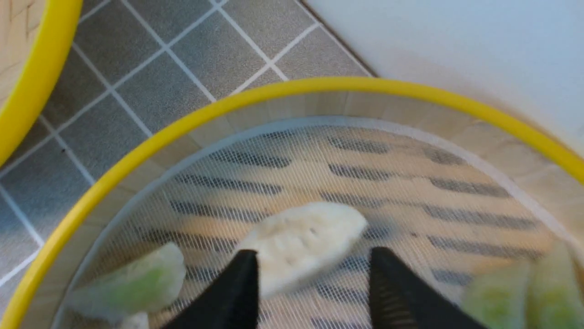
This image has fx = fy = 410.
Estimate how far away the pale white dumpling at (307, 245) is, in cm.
18.2
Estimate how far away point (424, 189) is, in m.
0.190
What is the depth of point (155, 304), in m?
0.176
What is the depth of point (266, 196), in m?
0.197
